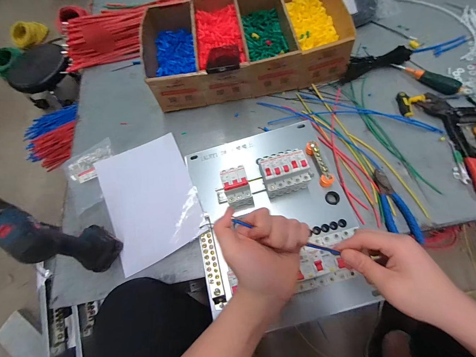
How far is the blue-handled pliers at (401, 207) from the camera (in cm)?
46.7
